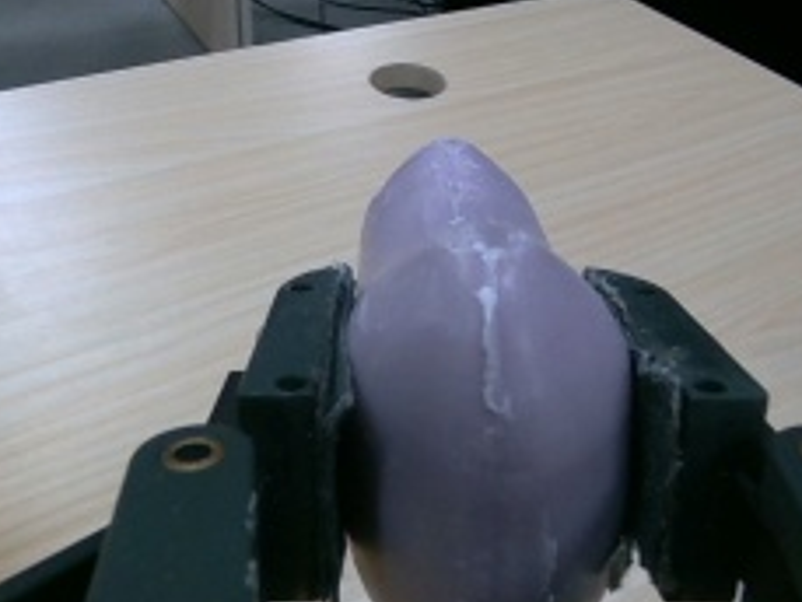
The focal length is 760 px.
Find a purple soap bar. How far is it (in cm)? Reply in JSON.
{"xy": [485, 432], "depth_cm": 7.1}
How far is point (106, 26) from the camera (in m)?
2.357
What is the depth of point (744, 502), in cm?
7.4
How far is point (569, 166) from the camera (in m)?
0.437
